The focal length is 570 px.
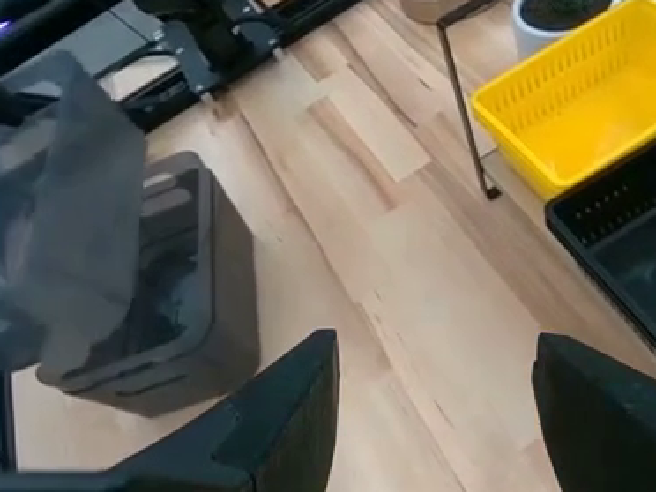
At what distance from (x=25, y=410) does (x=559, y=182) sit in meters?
0.526

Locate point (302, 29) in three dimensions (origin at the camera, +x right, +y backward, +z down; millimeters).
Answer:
(-31, -758, -283)

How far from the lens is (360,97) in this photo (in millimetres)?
645

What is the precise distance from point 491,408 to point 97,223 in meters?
0.295

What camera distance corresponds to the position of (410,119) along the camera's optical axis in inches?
23.45

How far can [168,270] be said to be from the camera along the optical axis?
0.525 m

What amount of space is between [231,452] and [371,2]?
30.16 inches

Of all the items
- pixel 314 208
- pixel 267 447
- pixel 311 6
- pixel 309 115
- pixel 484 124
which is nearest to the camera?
pixel 267 447

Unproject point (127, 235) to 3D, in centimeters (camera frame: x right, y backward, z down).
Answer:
(-13.6, -41.0, -0.7)

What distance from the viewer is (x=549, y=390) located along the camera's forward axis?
93 millimetres

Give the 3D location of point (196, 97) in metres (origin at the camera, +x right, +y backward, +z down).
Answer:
(-0.167, -0.764, -0.191)

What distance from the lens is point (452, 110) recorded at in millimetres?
578

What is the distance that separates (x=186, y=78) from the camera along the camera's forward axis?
77.8 centimetres

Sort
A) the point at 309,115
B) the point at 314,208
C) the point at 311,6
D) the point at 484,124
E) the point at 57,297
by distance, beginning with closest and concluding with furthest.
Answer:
the point at 57,297 → the point at 484,124 → the point at 314,208 → the point at 309,115 → the point at 311,6

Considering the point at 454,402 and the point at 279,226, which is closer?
the point at 454,402

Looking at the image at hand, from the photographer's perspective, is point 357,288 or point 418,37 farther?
point 418,37

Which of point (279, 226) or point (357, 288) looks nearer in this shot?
point (357, 288)

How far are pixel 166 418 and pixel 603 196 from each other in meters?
0.390

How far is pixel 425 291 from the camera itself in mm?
472

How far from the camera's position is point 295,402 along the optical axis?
75 mm

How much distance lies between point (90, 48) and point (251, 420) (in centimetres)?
106.2

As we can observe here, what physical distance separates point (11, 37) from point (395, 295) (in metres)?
0.838

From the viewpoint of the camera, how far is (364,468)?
412 mm
